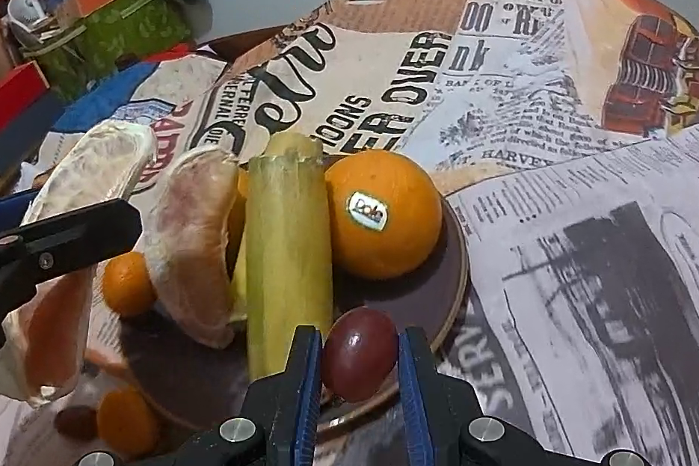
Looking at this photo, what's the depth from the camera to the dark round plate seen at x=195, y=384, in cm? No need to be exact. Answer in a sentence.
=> Measured from the camera, the dark round plate seen at x=195, y=384 is 21 centimetres away.
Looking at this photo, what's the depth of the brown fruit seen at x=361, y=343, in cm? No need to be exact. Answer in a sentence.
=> Measured from the camera, the brown fruit seen at x=361, y=343 is 12 centimetres away.
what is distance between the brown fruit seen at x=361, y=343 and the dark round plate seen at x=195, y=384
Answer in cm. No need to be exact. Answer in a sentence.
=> The brown fruit seen at x=361, y=343 and the dark round plate seen at x=195, y=384 sit about 13 centimetres from each other.
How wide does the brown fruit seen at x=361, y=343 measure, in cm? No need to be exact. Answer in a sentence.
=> To grasp the brown fruit seen at x=361, y=343, the gripper must open about 2 centimetres.
